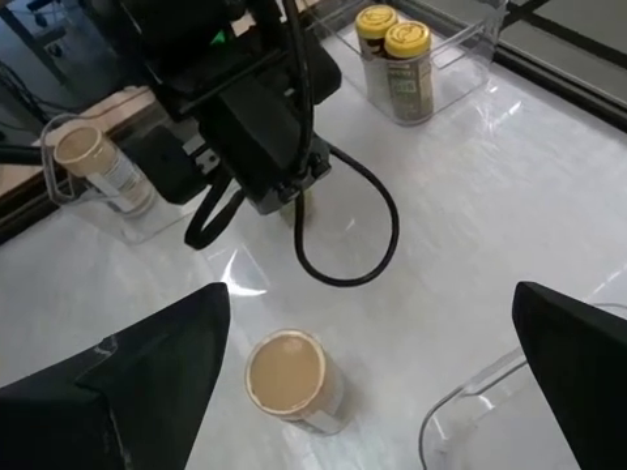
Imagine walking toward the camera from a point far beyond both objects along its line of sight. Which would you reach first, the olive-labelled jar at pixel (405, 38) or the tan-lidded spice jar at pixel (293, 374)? the olive-labelled jar
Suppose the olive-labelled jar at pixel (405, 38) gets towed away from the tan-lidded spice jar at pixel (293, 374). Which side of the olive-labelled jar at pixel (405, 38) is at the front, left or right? right
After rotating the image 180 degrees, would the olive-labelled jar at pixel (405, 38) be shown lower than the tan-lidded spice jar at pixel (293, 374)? yes
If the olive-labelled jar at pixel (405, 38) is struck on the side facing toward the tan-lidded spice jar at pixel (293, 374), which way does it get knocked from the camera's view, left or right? right
